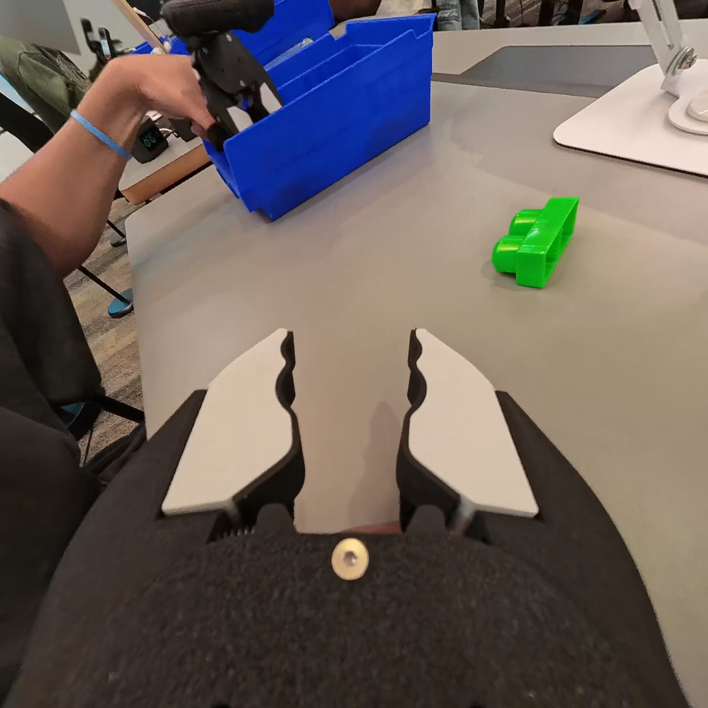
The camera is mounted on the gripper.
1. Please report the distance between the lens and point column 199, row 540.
5.5 cm
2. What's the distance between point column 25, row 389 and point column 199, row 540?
33.6 cm
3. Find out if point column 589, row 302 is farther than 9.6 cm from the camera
Yes
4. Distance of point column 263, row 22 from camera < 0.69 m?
Yes
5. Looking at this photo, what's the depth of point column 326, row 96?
32.9 cm
